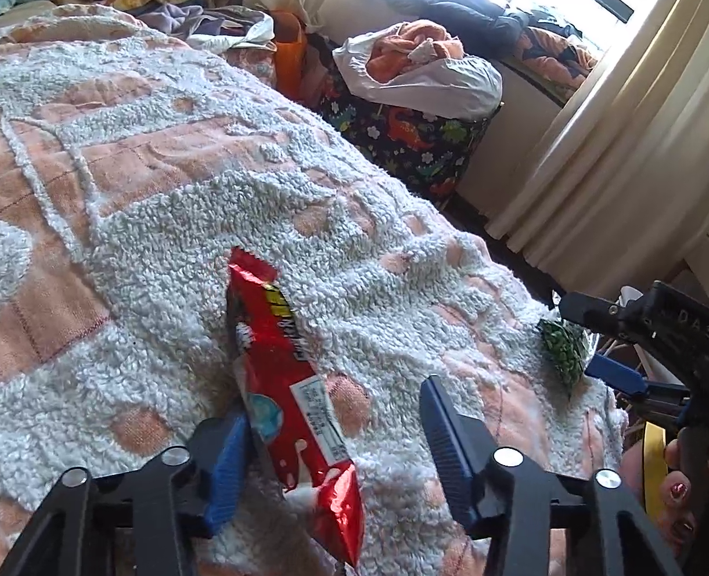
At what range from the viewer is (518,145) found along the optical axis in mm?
1098

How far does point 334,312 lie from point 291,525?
8.1 centimetres

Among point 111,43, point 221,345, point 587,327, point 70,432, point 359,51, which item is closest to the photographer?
point 70,432

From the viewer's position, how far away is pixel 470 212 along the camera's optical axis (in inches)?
51.58

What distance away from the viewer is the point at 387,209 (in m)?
0.196

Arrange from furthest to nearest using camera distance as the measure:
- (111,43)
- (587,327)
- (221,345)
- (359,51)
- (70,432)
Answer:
(359,51) > (111,43) > (587,327) > (221,345) > (70,432)

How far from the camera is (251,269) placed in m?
0.113

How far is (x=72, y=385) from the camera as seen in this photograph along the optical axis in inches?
3.00

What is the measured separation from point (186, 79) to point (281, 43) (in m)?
1.118

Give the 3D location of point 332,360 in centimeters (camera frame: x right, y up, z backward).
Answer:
(-0.8, -2.6, -12.7)

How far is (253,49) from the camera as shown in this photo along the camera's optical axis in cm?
94.5

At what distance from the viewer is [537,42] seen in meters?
0.927

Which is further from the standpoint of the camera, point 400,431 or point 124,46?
point 124,46

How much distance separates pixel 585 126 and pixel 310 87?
1.034 metres

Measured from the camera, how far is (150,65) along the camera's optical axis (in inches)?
8.66

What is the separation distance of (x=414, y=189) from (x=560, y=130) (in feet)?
1.758

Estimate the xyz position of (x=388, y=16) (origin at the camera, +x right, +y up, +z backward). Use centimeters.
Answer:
(14.8, 108.5, -112.2)

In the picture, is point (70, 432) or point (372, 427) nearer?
point (70, 432)

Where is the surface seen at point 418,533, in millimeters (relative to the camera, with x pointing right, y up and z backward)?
(22, -81, -96)

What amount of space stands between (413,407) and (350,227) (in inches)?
3.57

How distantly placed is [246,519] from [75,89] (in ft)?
0.900

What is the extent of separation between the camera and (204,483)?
2.58 inches

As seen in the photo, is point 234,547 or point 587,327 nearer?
point 234,547
